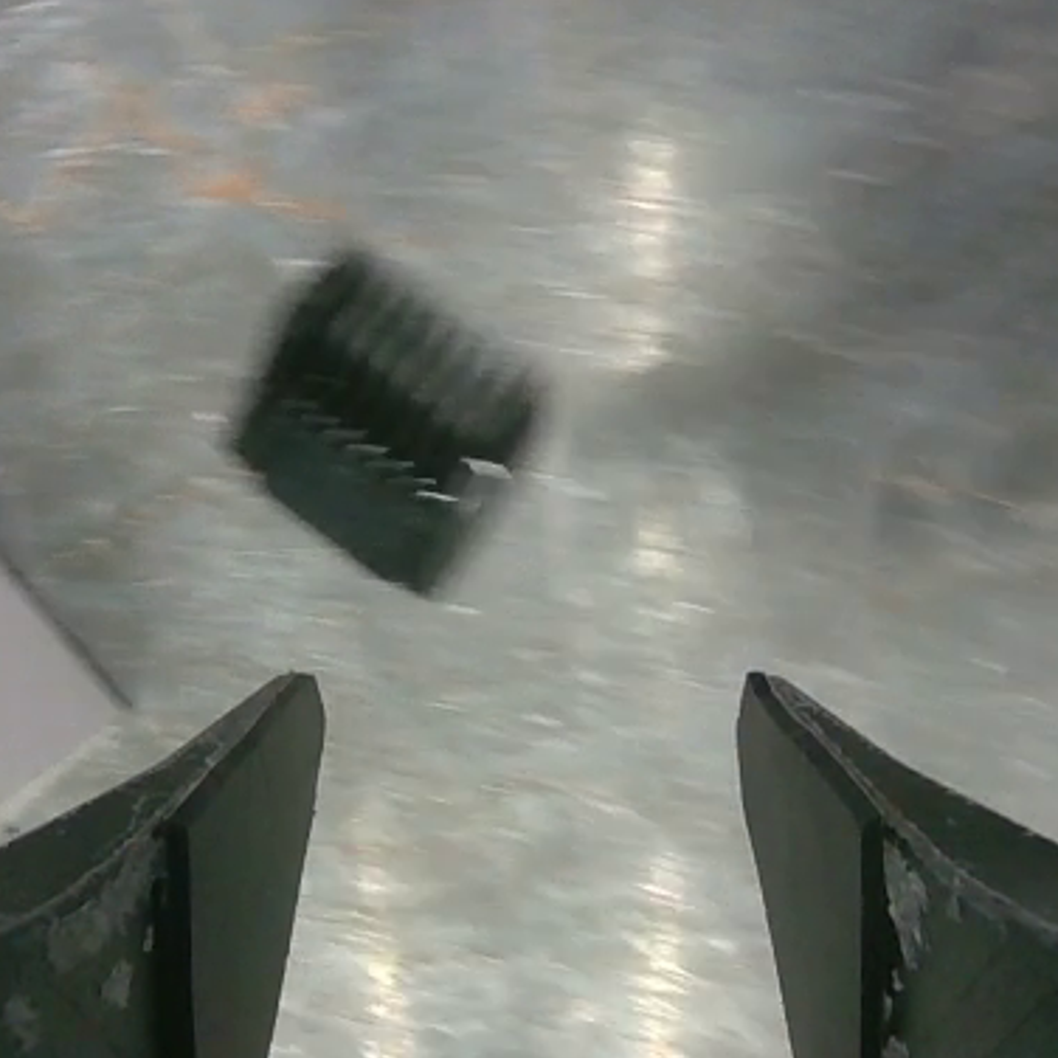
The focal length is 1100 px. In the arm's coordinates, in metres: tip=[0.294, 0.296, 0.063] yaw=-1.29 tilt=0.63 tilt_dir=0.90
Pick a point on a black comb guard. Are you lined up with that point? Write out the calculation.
Black comb guard: at (389, 420)
Spot straight below the gripper: (641, 573)
Gap right in the picture ≈ -0.041 m
Gap up in the picture ≈ 0.026 m
Picture right, in the arm's axes = (cos(yaw), sin(yaw)) = (cos(-1.29), sin(-1.29)) = (0.277, -0.961)
Picture up, in the arm's axes = (-sin(yaw), cos(yaw)) = (0.961, 0.277)
Move = gap right × picture right + gap up × picture up = -0.041 × (0.277, -0.961) + 0.026 × (0.961, 0.277) = (0.014, 0.047) m
Target = tip + move = (0.294, 0.296) + (0.014, 0.047) = (0.308, 0.343) m
Length of the move = √(0.014² + 0.047²) = 0.049 m
Lined up (within 0.02 m)? 0.049 ≥ 0.02, so no
